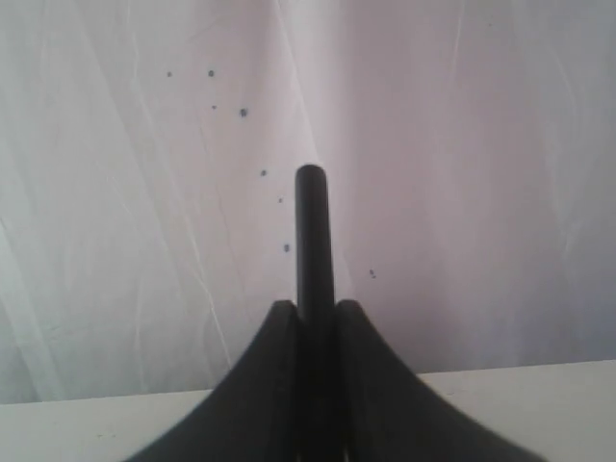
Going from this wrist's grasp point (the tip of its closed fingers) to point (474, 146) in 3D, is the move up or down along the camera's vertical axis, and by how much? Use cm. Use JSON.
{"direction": "up", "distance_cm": 10.6}

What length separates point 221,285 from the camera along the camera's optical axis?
688 millimetres

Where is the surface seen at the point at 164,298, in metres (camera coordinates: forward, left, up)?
(0.720, 0.216, -0.134)

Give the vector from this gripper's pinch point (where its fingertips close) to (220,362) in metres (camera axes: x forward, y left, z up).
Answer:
(0.598, 0.132, -0.195)

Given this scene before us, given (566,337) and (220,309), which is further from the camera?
(220,309)

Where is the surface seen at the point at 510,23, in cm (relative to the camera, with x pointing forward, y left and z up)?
(50.0, -21.2, 19.5)

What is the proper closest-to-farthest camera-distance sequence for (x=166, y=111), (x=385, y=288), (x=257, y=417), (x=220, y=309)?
(x=257, y=417)
(x=385, y=288)
(x=166, y=111)
(x=220, y=309)

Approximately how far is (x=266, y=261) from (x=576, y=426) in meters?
0.40

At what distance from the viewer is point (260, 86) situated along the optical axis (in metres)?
0.60

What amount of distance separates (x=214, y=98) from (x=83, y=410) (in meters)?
0.45

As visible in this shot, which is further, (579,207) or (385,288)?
(385,288)

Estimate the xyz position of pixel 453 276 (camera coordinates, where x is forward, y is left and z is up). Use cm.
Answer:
(57.7, -17.8, -8.0)

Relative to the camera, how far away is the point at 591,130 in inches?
19.82

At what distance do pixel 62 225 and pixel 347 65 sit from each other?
1.642 feet

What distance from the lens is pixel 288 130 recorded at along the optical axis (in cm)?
60.2

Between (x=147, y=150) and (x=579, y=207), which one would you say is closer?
(x=579, y=207)

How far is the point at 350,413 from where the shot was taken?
0.264 feet

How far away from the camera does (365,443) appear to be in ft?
0.23

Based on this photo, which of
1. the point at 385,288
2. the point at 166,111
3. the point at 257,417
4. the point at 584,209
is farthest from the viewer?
the point at 166,111

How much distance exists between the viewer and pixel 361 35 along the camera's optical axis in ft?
1.79

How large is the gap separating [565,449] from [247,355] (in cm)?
38.9

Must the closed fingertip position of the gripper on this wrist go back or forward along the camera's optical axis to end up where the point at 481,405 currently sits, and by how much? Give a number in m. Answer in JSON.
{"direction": "forward", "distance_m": 0.329}

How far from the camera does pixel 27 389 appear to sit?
84.0 centimetres

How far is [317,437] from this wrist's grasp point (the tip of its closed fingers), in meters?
0.03

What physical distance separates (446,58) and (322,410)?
499 millimetres

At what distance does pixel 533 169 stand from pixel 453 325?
21.0cm

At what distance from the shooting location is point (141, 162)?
675 mm
